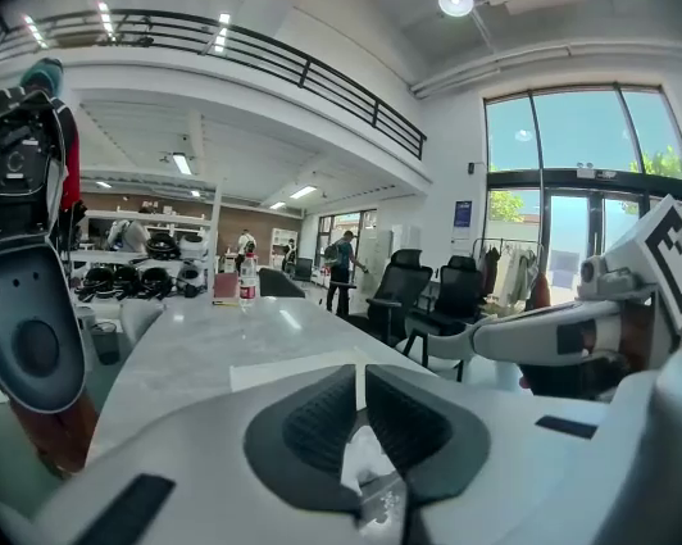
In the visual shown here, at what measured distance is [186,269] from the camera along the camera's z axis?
1707mm

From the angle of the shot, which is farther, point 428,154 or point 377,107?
point 428,154

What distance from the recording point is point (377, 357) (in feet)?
1.644

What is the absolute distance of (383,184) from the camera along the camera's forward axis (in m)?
3.844

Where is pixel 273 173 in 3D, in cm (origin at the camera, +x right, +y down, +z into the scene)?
(-145.9, -209.5, 379.1)

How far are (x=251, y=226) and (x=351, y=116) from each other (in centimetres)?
407.4

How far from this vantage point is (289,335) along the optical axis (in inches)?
22.81

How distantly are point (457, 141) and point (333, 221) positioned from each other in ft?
12.635

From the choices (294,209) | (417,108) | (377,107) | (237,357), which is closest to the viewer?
(237,357)

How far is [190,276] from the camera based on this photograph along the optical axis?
1722 millimetres

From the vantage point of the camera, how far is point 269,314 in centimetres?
72.7

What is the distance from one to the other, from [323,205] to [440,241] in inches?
147.05

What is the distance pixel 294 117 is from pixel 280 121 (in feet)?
0.581

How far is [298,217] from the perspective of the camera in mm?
5461

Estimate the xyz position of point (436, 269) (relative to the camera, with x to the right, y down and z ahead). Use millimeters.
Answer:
(1672, -45, 3144)

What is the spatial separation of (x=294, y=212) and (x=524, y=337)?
5.814 metres

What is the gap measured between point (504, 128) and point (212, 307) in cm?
460.4

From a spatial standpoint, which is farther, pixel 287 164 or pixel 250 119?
pixel 287 164

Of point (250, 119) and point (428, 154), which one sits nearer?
point (250, 119)

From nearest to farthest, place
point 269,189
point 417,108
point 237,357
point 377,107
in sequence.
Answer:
point 237,357
point 377,107
point 417,108
point 269,189

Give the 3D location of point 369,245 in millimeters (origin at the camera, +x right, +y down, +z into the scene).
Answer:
(608, -575, 4037)

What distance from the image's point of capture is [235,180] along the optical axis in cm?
410.3

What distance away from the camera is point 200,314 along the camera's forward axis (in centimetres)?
61.4
